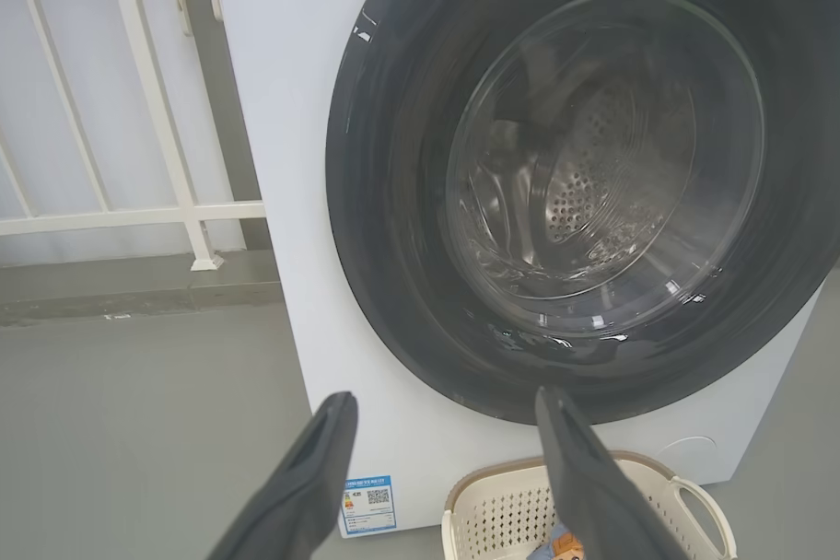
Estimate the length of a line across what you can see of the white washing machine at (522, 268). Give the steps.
Real size ≈ 50.7 cm
Edges: (279, 268), (830, 268)
Size in the image = 830 − 279 = 551 px
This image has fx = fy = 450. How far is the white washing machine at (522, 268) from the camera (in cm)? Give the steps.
Distance from the camera = focal length × real size ÷ size in the image = 450 × 50.7 ÷ 551 = 41.4 cm
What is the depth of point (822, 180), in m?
0.386
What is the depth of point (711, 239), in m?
0.452
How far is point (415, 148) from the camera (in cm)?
34.8
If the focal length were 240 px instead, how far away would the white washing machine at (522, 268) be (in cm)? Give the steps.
Distance from the camera = focal length × real size ÷ size in the image = 240 × 50.7 ÷ 551 = 22.1 cm
